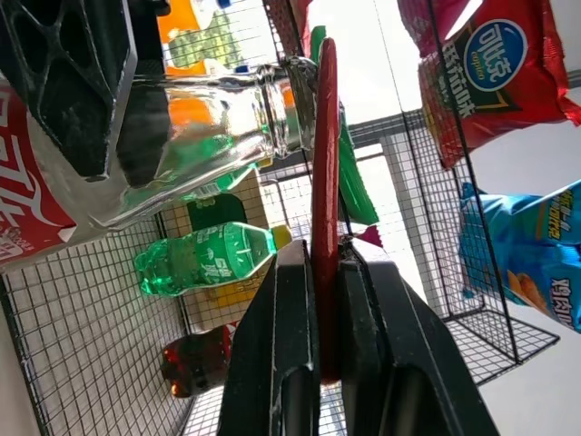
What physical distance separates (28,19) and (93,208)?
0.05 m

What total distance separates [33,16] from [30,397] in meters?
0.18

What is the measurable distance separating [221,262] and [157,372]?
0.372 ft

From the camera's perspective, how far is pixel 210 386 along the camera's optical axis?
1.187 ft

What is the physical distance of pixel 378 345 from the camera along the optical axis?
0.204 feet

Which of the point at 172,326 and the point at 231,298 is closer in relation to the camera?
the point at 172,326

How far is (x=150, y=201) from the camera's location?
11.1 cm

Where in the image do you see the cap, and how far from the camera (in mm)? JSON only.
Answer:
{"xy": [327, 209], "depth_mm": 80}

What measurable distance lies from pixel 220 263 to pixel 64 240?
0.792ft

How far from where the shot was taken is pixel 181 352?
1.165 feet

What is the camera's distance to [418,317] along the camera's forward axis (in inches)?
2.56

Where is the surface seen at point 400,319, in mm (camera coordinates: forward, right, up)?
(64, 20, -18)

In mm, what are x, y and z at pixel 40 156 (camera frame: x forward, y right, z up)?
(98, -68, 17)

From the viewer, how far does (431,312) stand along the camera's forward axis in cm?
6.6

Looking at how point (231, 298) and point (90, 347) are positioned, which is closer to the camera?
point (90, 347)

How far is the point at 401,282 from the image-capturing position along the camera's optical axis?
71 mm

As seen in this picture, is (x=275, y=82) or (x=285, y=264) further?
(x=275, y=82)

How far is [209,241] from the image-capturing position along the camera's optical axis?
357 mm
